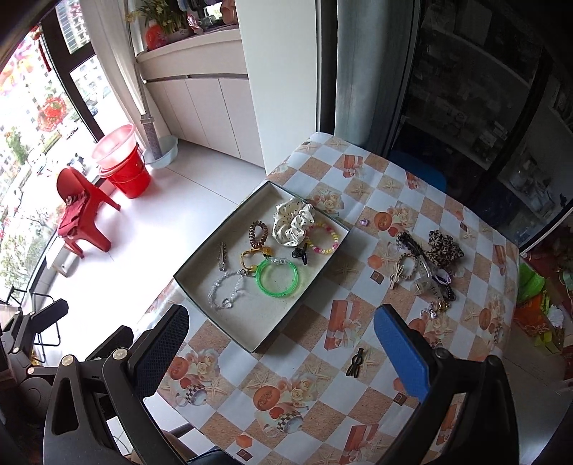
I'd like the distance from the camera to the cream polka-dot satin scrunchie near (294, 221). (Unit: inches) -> 16.5 inches
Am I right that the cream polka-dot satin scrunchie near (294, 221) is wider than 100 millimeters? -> no
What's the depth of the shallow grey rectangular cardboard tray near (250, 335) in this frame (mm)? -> 369 millimeters
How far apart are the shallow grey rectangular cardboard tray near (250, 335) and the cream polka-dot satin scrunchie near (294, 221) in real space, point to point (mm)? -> 227 millimeters
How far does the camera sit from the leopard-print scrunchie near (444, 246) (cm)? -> 37.3 centimeters
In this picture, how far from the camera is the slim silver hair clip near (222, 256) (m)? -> 0.432 meters
